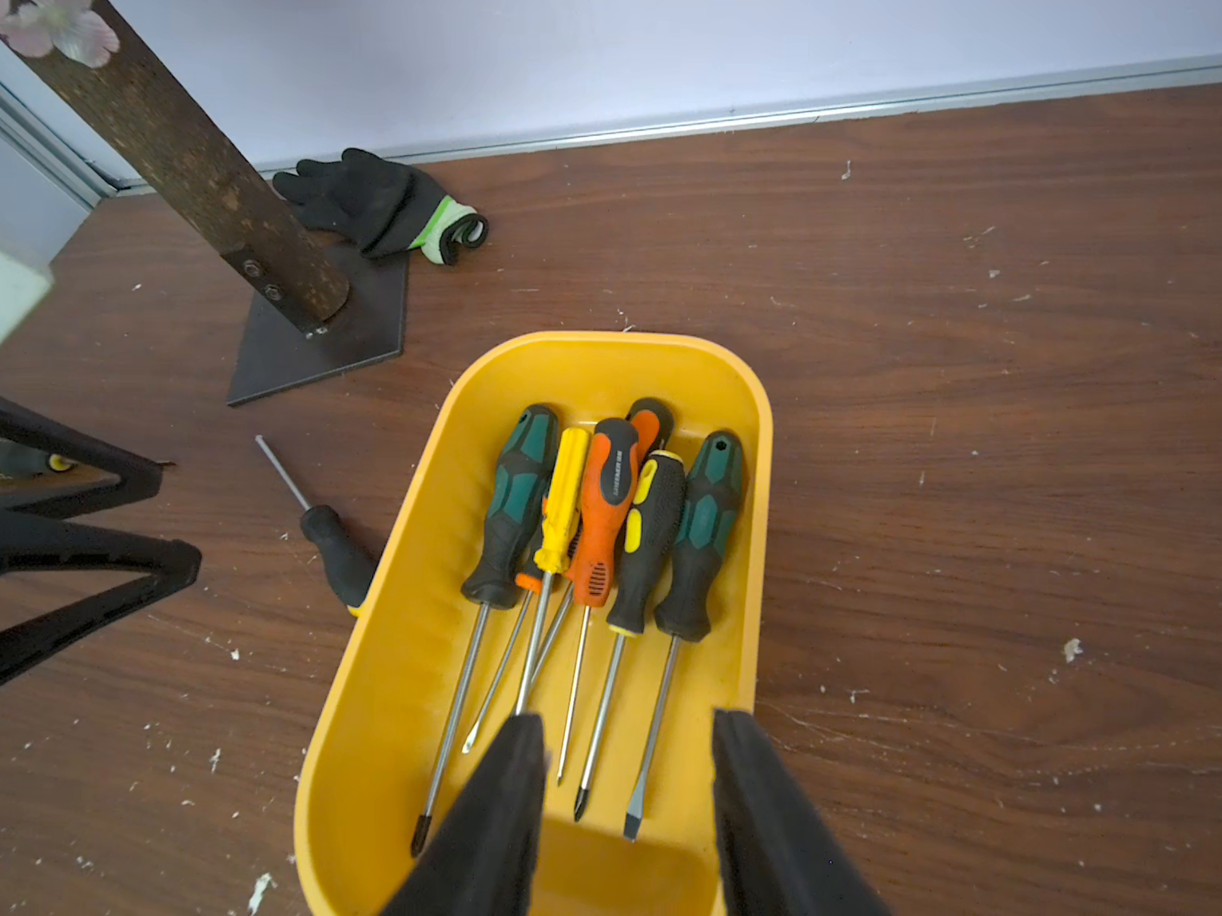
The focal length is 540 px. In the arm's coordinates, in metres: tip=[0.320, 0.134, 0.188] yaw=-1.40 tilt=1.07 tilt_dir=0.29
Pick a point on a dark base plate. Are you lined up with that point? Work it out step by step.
Dark base plate: at (284, 361)
Going straight down, the gripper lands at: (691, 795)
Gap right in the picture: about -0.306 m
Gap up in the picture: about 0.281 m
Picture right, in the arm's axes = (cos(yaw), sin(yaw)) = (cos(-1.40), sin(-1.40)) = (0.170, -0.985)
Picture up, in the arm's axes = (-sin(yaw), cos(yaw)) = (0.985, 0.170)
Move = gap right * picture right + gap up * picture up = -0.306 * (0.170, -0.985) + 0.281 * (0.985, 0.170) = (0.225, 0.349) m
Goal = tip + move = (0.320, 0.134) + (0.225, 0.349) = (0.545, 0.483) m
Length of the move = sqrt(0.225^2 + 0.349^2) = 0.415 m
Lined up (within 0.02 m)? 0.415 >= 0.02, so no
